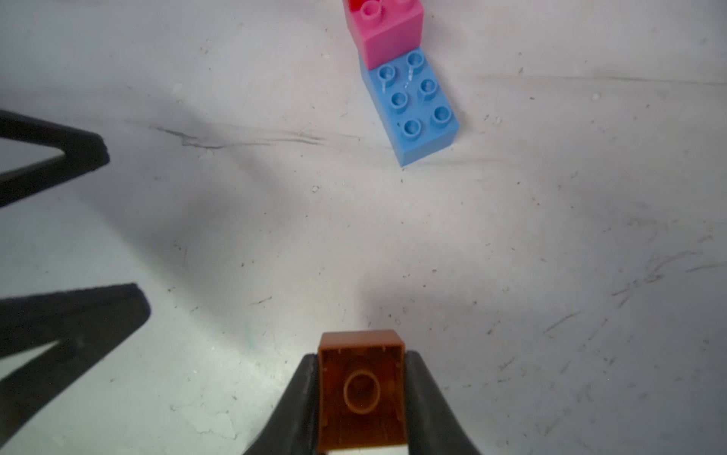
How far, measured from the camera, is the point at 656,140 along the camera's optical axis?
13.5cm

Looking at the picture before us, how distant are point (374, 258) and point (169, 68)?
0.620ft

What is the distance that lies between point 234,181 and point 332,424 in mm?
132

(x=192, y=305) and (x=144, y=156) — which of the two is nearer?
(x=192, y=305)

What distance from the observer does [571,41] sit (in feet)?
0.49

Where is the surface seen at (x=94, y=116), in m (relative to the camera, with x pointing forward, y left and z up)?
(0.180, 0.187, 0.070)

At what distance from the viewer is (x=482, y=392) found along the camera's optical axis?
0.408 ft

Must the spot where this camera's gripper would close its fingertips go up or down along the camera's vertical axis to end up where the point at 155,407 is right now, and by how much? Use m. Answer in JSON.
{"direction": "down", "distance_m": 0.045}

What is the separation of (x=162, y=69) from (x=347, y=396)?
0.23 metres

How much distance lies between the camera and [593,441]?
11.6 cm

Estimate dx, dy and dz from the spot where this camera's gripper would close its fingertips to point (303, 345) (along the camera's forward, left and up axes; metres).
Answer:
(0.042, 0.030, -0.011)

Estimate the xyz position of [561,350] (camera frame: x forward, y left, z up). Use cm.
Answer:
(12.4, -9.8, -5.8)

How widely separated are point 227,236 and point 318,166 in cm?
6.7

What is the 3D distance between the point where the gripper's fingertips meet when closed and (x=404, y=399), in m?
0.02

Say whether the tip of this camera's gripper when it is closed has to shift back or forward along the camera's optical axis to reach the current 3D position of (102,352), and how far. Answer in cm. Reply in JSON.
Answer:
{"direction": "back", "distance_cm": 2.2}

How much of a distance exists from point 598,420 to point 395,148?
0.508 ft

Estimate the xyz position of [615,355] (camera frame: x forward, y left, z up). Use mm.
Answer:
(121, -122, -59)

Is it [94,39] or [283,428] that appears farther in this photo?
[94,39]

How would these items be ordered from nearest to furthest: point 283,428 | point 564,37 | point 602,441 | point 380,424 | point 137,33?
point 283,428, point 380,424, point 602,441, point 564,37, point 137,33

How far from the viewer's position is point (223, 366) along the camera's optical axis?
0.14m

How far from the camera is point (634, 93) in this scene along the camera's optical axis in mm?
140

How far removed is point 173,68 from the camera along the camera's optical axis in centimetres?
17.9

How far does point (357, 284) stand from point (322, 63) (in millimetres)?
132

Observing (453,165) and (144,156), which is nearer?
(453,165)

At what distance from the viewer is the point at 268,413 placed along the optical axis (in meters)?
0.13

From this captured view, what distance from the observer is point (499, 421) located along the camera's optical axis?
121mm

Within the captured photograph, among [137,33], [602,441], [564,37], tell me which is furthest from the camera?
[137,33]
